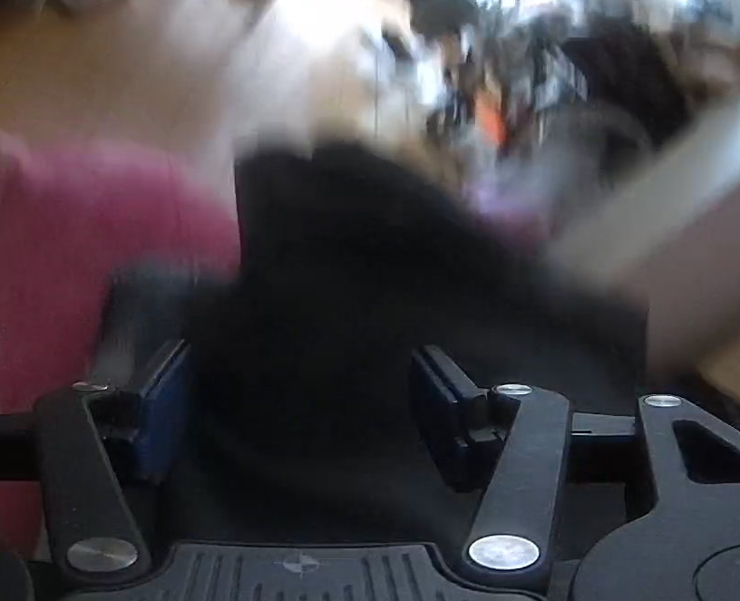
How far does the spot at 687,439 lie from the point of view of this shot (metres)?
0.092 metres.
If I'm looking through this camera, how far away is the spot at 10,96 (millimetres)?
1002 millimetres.
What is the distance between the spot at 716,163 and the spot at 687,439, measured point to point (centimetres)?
167.2 centimetres.
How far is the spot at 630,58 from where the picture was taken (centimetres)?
177.5 centimetres.
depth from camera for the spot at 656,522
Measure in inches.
2.7 inches.
